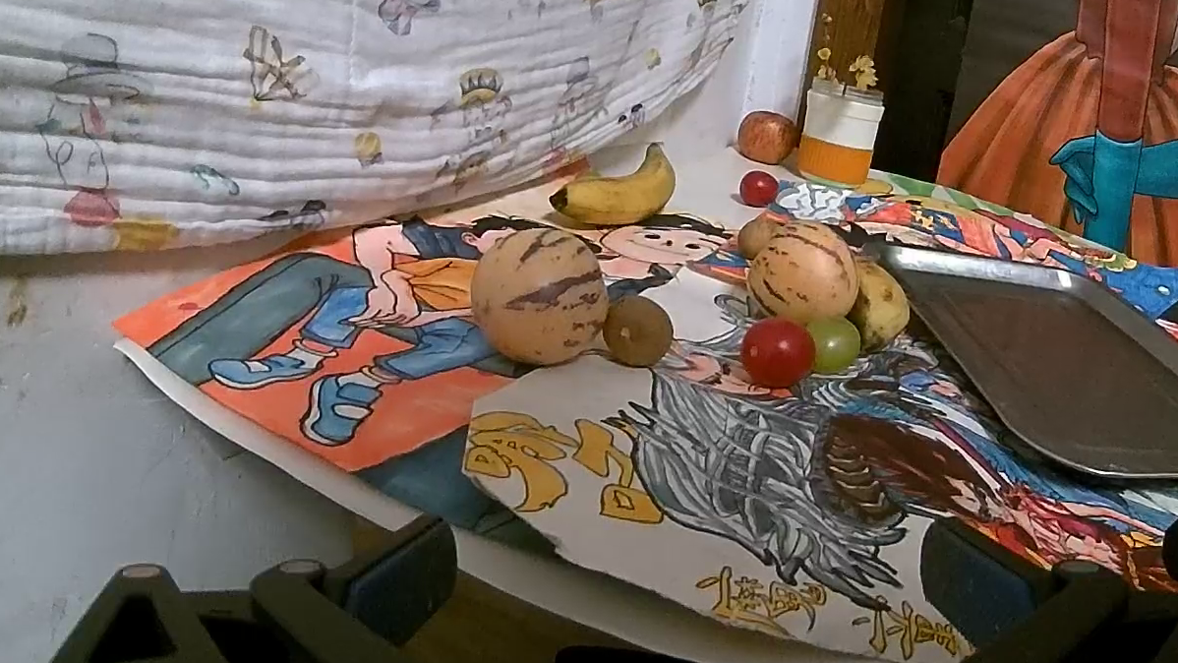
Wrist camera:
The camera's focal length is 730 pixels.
To reach the steel tray @ (x=1088, y=381), the kiwi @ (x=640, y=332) would have to move horizontally in the image, toward the right.
From the camera's view, relative to the striped pale melon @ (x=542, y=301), the steel tray @ (x=1088, y=381) is on the right.
